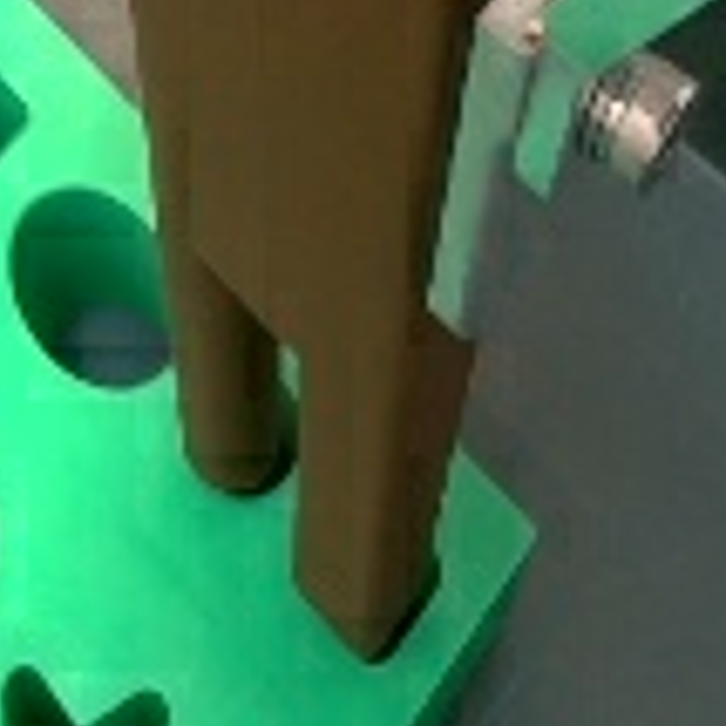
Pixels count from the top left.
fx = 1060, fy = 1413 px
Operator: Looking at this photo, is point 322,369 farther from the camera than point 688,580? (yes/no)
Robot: No.
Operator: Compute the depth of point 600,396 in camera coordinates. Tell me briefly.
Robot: Maybe 32.8 centimetres.
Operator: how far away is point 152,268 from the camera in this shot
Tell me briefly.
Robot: Estimated at 30.2 centimetres.
